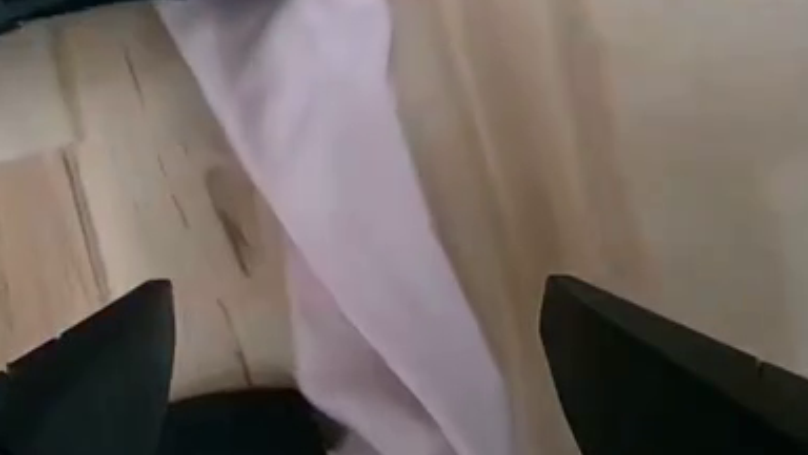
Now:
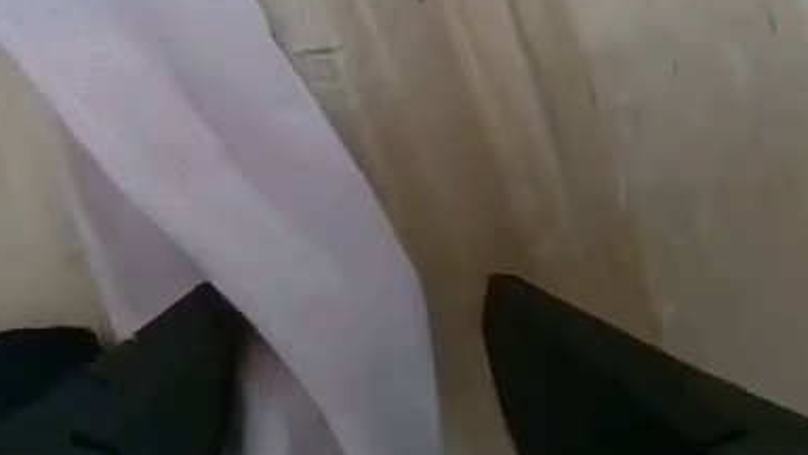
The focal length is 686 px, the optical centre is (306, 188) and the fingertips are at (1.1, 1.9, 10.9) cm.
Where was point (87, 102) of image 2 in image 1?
[318, 250]
